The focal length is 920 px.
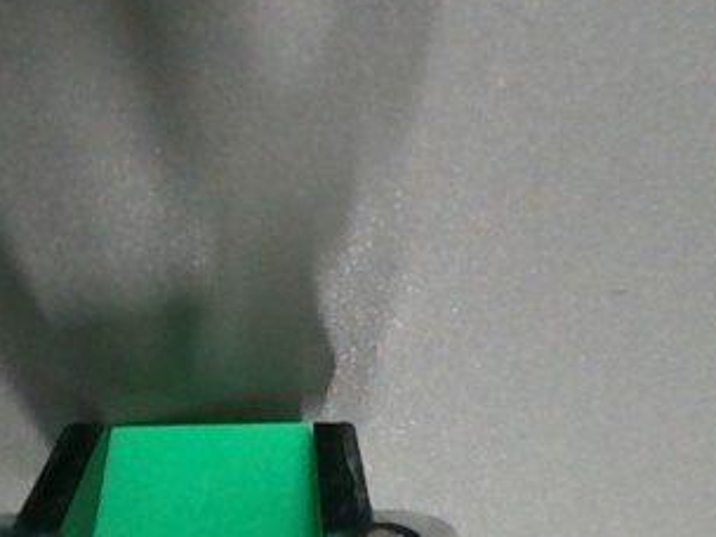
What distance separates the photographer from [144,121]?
118 mm

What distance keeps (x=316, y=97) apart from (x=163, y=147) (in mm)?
22

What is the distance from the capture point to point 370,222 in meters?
0.14

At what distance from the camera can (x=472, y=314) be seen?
0.15 meters

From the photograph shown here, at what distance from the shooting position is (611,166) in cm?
14.0

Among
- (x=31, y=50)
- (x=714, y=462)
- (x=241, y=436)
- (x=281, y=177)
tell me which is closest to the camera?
(x=31, y=50)

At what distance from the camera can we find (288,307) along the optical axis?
0.474 feet

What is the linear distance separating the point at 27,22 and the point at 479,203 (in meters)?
0.07

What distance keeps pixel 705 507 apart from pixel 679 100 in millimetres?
105

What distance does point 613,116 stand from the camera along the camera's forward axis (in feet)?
0.44

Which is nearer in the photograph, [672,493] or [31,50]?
[31,50]

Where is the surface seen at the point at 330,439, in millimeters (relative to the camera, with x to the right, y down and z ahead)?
(-5, 28, 154)

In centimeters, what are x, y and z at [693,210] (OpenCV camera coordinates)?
(5.3, -0.9, 14.9)

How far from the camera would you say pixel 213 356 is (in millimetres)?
148

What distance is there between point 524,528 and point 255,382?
74 mm

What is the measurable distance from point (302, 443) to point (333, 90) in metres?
0.06

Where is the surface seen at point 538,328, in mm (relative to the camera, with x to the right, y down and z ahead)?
(30, 10, 159)

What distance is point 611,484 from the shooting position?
192 millimetres

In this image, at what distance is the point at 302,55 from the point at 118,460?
0.235 feet

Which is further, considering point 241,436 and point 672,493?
point 672,493

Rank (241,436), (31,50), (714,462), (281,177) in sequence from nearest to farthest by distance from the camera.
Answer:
1. (31,50)
2. (281,177)
3. (241,436)
4. (714,462)

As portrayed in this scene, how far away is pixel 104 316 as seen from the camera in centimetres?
13.8

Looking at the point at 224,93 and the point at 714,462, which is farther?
the point at 714,462
